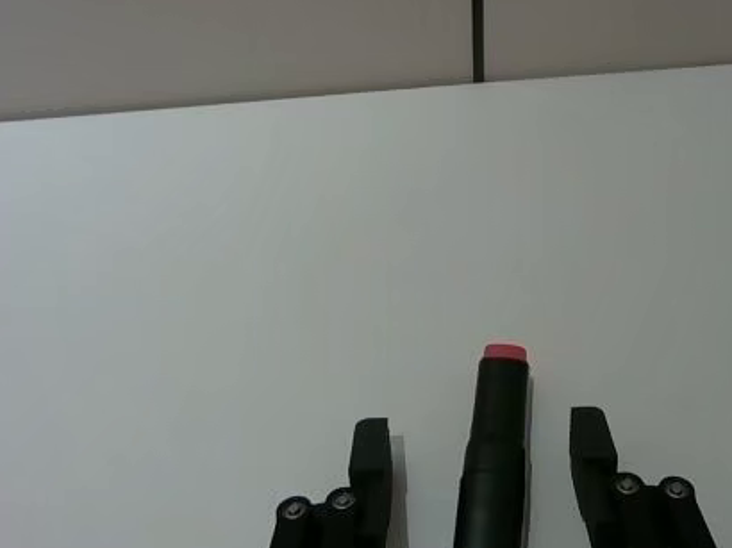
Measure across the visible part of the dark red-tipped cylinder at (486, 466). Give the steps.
Physical size ≈ 1.5 cm
Edge pixels: (463, 464), (529, 471)
Size in pixels = √((529 − 463)² + (471 − 464)²) = 66 px
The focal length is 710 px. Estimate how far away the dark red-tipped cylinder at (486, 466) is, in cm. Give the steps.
Distance = focal length × physical size / size in pixels = 710 × 1.5 / 66 = 16.1 cm
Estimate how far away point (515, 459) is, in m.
0.164
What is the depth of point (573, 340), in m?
0.209
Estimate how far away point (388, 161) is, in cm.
25.6
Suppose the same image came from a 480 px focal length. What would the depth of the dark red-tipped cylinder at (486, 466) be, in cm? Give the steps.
Distance = focal length × physical size / size in pixels = 480 × 1.5 / 66 = 10.9 cm
